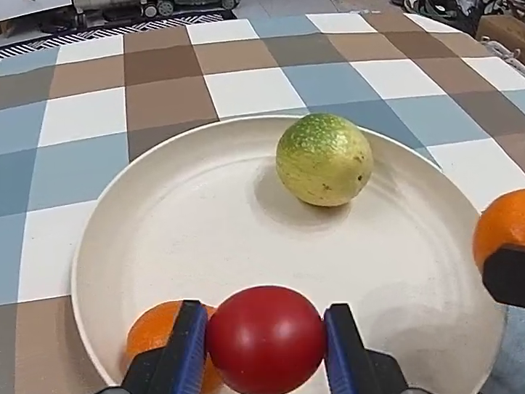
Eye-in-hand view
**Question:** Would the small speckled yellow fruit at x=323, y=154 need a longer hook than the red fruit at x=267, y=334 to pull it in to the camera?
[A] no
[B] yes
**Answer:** [B]

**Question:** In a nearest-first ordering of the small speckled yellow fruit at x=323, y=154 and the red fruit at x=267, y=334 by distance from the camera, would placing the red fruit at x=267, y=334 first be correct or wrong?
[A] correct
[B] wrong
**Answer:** [A]

